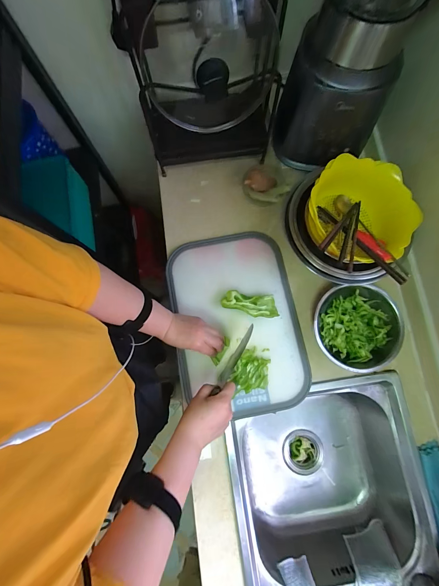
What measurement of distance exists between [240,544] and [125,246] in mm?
1086

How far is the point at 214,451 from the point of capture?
57.5cm

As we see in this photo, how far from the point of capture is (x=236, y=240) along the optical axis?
63.7 cm

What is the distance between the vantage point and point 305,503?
27.16 inches

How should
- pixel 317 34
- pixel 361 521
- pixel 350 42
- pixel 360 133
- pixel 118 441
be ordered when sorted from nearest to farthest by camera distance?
pixel 118 441, pixel 350 42, pixel 317 34, pixel 360 133, pixel 361 521

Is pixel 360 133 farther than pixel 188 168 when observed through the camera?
No

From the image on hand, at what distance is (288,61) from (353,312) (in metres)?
0.602

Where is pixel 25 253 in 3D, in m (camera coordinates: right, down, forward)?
(-0.200, -0.041, 0.276)

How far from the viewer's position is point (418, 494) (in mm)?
565

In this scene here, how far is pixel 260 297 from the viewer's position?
0.588 meters

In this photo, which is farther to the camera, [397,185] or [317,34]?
[397,185]

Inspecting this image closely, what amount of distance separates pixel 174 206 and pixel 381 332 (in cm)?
56.8

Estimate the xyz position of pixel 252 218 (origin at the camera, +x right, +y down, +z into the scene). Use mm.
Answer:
(81, -184, 657)

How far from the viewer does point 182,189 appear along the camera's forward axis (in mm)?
696

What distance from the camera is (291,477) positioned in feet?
2.387

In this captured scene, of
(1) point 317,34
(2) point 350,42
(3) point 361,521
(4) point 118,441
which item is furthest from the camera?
(3) point 361,521

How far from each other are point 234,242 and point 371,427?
592 mm

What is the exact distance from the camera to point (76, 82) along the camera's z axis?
0.706 meters

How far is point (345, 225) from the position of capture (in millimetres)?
538

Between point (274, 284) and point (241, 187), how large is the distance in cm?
25.8

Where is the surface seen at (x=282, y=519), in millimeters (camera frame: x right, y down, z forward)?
(159, 572, 673)

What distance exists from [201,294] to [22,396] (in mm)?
412

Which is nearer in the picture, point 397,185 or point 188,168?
point 397,185
